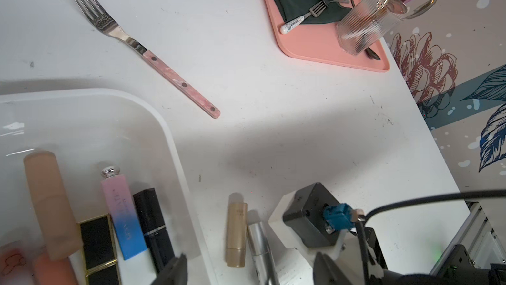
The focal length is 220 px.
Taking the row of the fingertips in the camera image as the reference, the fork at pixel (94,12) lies above it.
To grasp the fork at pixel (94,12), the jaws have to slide left.
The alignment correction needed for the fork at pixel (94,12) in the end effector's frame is 0.185 metres left and 0.099 metres up.
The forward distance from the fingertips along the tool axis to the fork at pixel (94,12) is 0.231 metres.
